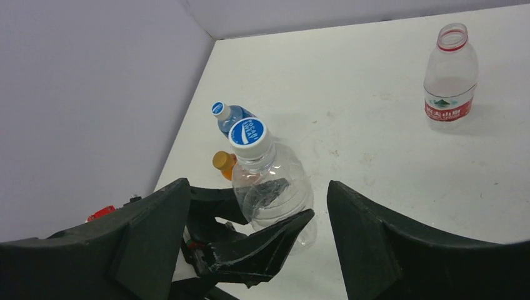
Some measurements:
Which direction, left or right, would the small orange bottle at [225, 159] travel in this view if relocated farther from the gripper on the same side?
left
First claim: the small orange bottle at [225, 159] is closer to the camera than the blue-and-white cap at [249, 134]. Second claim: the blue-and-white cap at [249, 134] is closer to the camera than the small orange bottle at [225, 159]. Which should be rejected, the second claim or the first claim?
the first claim
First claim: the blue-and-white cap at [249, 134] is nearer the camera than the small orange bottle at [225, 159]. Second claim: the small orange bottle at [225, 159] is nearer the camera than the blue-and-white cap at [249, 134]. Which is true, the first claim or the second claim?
the first claim
